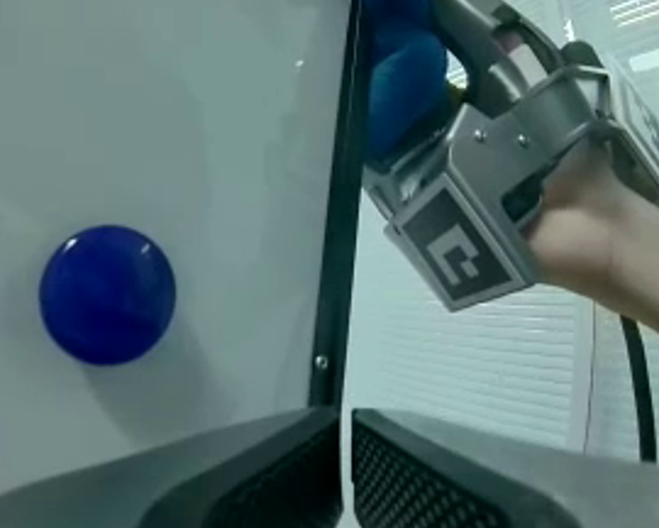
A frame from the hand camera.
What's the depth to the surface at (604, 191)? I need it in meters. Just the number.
0.134
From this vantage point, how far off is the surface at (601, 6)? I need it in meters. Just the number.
0.511
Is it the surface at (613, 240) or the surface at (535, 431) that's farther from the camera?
surface at (535, 431)
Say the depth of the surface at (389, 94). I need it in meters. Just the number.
0.153
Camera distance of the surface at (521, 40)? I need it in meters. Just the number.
0.135
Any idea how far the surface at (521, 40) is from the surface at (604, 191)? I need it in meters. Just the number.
0.077
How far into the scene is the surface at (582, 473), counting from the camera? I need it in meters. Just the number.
0.064
